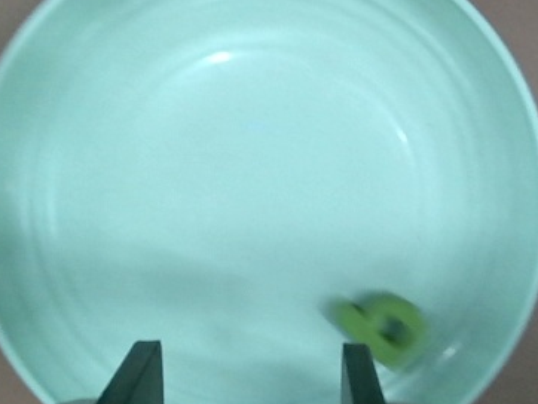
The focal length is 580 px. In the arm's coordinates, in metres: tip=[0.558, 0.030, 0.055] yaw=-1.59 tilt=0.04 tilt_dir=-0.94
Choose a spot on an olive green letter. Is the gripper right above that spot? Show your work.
Olive green letter: pixel (382, 328)
Spot straight below the gripper: (257, 312)
Offset right in the picture ≈ 0.046 m
Offset up in the picture ≈ -0.006 m
Picture right, in the arm's axes = (cos(yaw), sin(yaw)) = (cos(-1.59), sin(-1.59)) = (-0.019, -1.000)
Picture up, in the arm's axes = (-sin(yaw), cos(yaw)) = (1.000, -0.019)
Move = offset right * picture right + offset up * picture up = 0.046 * (-0.019, -1.000) + (-0.006) * (1.000, -0.019) = (-0.007, -0.046) m
New position = tip + move = (0.558, 0.030) + (-0.007, -0.046) = (0.551, -0.016) m
Distance to move = sqrt((-0.007)^2 + (-0.046)^2) = 0.047 m
Lined up (within 0.02 m)? 0.047 >= 0.02, so no
